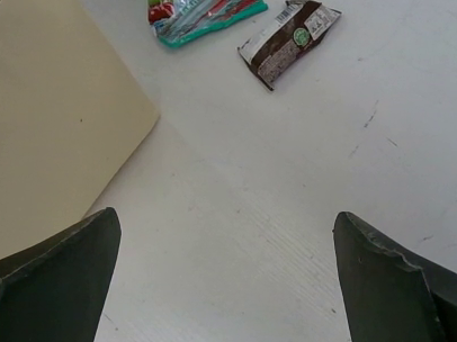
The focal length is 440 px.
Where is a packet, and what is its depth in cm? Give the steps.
Position in the image: (303, 25)
Edge pixels: (252, 72), (320, 3)
Span in the image = sqrt((320 - 252)^2 + (72 - 3)^2) = 97 px
Actual span: about 10.1 cm
Depth = focal length * actual span / span in the image = 440 * 10.1 / 97 = 45.8 cm
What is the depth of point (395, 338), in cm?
9.2
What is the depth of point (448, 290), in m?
0.082
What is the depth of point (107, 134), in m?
0.360
